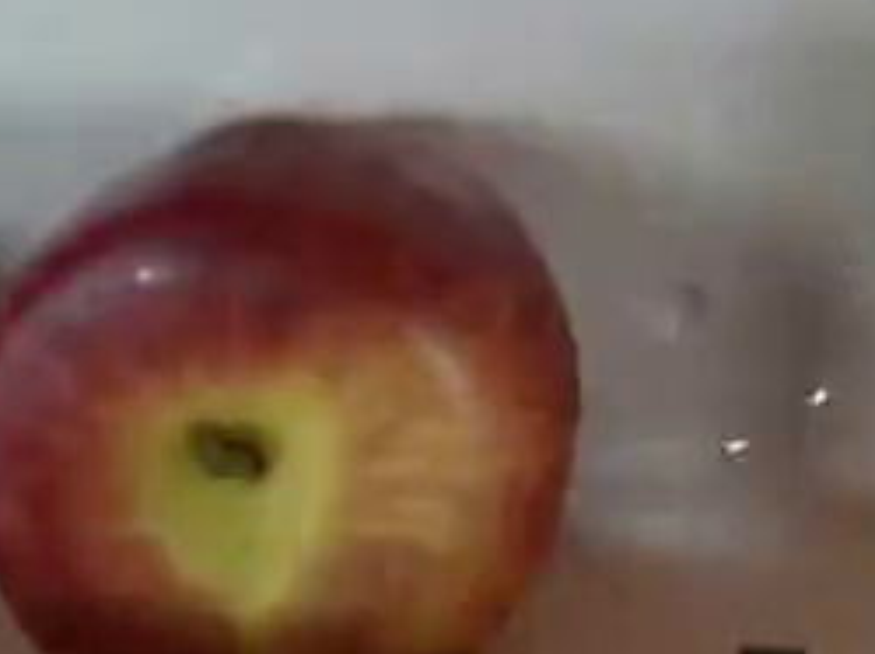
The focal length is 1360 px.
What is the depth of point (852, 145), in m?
0.20
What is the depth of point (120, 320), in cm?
14.2
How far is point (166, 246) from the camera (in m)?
0.14
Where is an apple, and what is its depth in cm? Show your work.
Pixel: (267, 403)
Opposite edges: (72, 226), (485, 639)
Apparent size = √((485 - 72)² + (639 - 226)²) = 584 px
Physical size ≈ 6.4 cm
Depth = focal length · physical size / apparent size = 1360 · 6.4 / 584 = 14.9 cm
